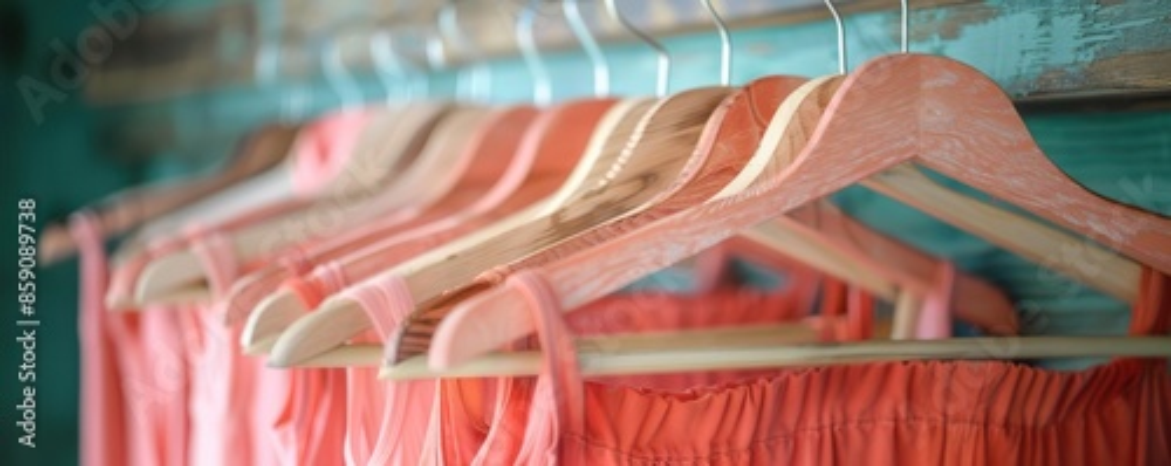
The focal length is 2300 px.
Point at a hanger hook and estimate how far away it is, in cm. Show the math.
Position in the image: (340, 76)
Edges: (329, 40), (352, 104)
Apparent size = √((352 − 329)² + (104 − 40)²) = 68 px
True size ≈ 5.6 cm
Distance from the camera = focal length × true size ÷ apparent size = 2300 × 5.6 ÷ 68 = 189.4 cm
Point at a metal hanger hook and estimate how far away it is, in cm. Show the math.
Position in the image: (389, 64)
Edges: (378, 33), (406, 99)
Apparent size = √((406 − 378)² + (99 − 33)²) = 72 px
True size ≈ 5.4 cm
Distance from the camera = focal length × true size ÷ apparent size = 2300 × 5.4 ÷ 72 = 172.5 cm
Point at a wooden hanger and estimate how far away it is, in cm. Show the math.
Position in the image: (783, 242)
Edges: (389, 345), (994, 289)
Apparent size = √((994 − 389)² + (345 − 289)²) = 608 px
True size ≈ 36.0 cm
Distance from the camera = focal length × true size ÷ apparent size = 2300 × 36.0 ÷ 608 = 136.2 cm
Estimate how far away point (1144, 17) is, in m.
1.20
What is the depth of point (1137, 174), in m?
1.23
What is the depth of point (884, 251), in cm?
136.8
